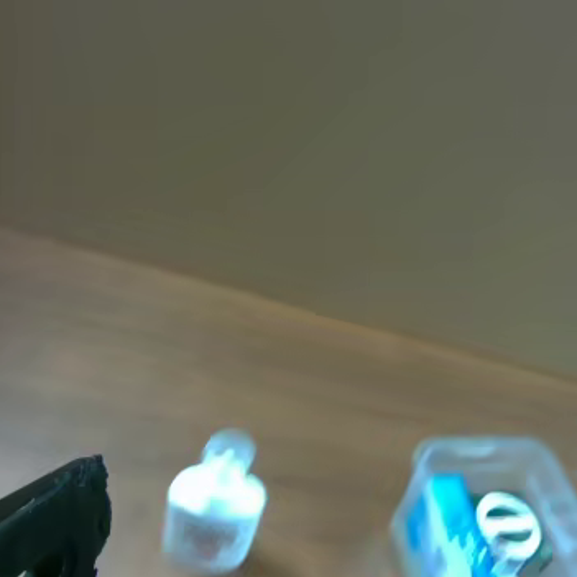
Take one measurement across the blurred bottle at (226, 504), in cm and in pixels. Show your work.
True size ≈ 6.3 cm
Endpoints: (170, 486), (261, 516)
Apparent size = √((261 − 170)² + (516 − 486)²) = 96 px
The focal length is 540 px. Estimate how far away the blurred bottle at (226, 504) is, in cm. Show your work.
Distance from the camera = focal length × true size ÷ apparent size = 540 × 6.3 ÷ 96 = 35.4 cm
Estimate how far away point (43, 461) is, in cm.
42.8
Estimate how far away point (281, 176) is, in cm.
56.1
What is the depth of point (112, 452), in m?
0.45
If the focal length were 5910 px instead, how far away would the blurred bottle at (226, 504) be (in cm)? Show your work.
Distance from the camera = focal length × true size ÷ apparent size = 5910 × 6.3 ÷ 96 = 387.8 cm
